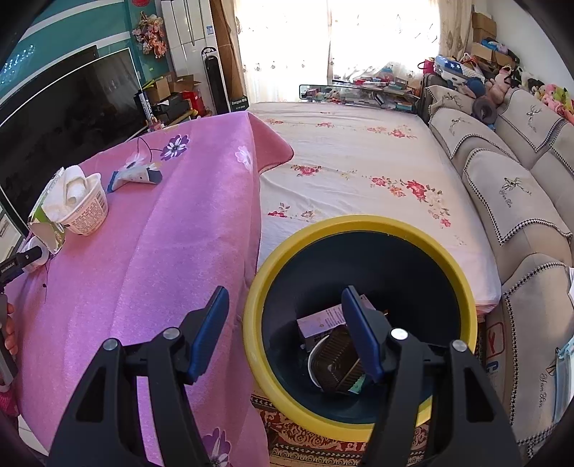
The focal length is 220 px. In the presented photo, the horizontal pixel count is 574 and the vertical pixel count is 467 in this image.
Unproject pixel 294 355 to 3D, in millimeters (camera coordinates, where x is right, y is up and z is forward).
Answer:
(15, -184, 302)

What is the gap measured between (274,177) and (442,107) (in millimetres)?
1517

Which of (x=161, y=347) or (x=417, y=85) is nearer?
(x=161, y=347)

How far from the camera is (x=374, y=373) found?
61mm

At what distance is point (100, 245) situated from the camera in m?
0.195

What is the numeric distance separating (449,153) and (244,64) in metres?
2.379

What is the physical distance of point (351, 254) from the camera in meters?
0.267

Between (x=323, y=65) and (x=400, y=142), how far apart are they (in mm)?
1478

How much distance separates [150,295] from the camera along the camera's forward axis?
152 millimetres

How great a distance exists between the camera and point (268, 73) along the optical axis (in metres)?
2.089

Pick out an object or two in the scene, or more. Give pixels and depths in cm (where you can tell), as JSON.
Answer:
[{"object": "cup", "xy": [84, 208]}, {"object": "dark tray", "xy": [335, 359], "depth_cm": 21.2}, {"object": "floral bed", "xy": [359, 172], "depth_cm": 107.0}, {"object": "crumpled wrapper", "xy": [135, 176], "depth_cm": 23.9}, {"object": "yellow-rimmed trash bin", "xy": [359, 226], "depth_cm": 24.1}, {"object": "sofa", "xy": [520, 201]}]

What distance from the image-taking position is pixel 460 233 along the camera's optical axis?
2.484 ft

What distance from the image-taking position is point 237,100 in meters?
2.216

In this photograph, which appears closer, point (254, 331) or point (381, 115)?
point (254, 331)

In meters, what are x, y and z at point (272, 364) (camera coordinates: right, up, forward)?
(-0.011, -0.114, 0.172)

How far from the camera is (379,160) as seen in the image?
114.1 cm

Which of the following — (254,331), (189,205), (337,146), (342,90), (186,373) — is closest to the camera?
(186,373)

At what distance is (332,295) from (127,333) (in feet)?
0.908
